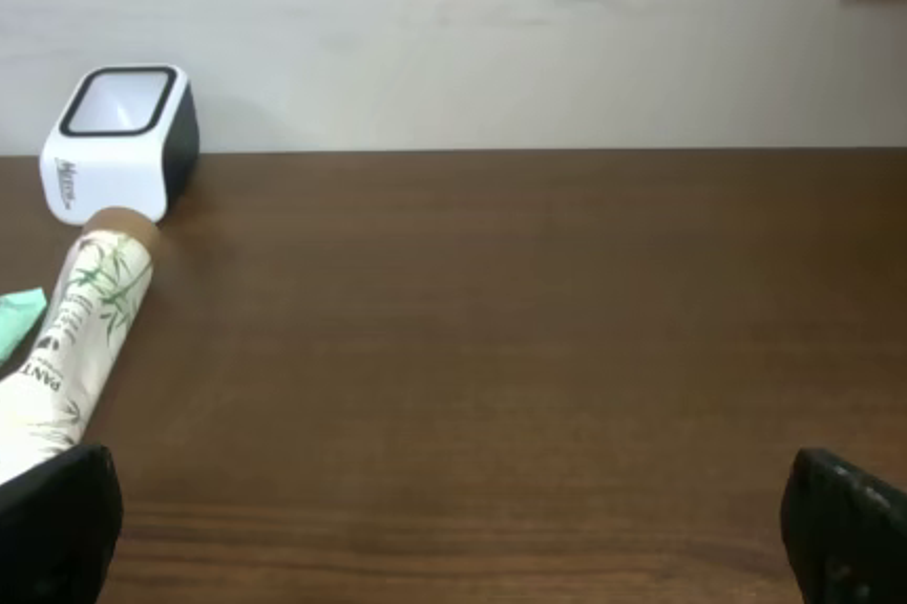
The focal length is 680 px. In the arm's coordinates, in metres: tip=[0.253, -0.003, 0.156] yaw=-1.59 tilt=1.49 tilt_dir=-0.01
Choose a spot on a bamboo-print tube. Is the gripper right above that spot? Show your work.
Bamboo-print tube: at (57, 372)
Going straight down, the gripper lands: below the image
Error right in the image: about -0.183 m
Error up in the image: about 0.173 m
Image right, in the arm's axes = (cos(yaw), sin(yaw)) = (cos(-1.59), sin(-1.59)) = (-0.019, -1.000)
Image up, in the arm's axes = (-sin(yaw), cos(yaw)) = (1.000, -0.019)
Move = error right * image right + error up * image up = -0.183 * (-0.019, -1.000) + 0.173 * (1.000, -0.019) = (0.176, 0.180) m
Target = tip + move = (0.253, -0.003) + (0.176, 0.180) = (0.429, 0.177) m
Distance to move = sqrt(0.176^2 + 0.180^2) = 0.252 m
Lined up (within 0.02 m)? 0.252 >= 0.02, so no
